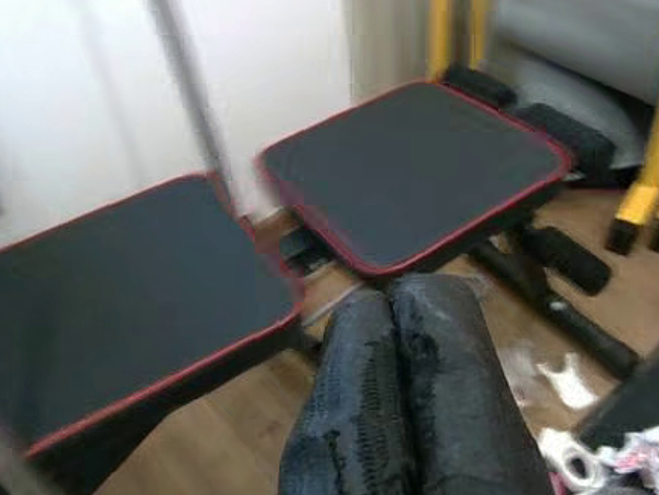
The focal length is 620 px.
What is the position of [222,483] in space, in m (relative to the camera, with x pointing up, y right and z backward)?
(-0.400, -0.181, -1.080)

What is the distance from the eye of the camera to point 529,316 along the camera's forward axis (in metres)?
1.15

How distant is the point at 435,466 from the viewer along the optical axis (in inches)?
2.55

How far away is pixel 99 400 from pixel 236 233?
265 mm

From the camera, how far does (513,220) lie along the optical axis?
2.384 ft

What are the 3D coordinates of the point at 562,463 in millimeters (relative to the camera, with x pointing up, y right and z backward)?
(-281, 303, -802)

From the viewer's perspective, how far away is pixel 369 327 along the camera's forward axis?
0.09 meters

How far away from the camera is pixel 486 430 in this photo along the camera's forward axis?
0.07 metres

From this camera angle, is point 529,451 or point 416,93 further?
point 416,93

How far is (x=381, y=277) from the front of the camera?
665 mm

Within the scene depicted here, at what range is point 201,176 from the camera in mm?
894

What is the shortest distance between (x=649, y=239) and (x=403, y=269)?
0.84m

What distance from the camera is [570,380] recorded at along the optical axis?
39.28 inches

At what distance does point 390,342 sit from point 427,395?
1.4 cm

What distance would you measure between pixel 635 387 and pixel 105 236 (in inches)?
30.74

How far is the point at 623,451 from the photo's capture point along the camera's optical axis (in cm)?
79.7

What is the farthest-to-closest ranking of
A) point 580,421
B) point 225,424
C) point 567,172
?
point 225,424, point 580,421, point 567,172

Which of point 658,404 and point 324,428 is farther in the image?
point 658,404

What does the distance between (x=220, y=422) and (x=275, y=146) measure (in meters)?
0.57

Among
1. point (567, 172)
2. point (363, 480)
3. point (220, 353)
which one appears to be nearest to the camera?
point (363, 480)

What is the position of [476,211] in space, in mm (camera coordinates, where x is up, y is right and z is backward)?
(43, 174, -721)
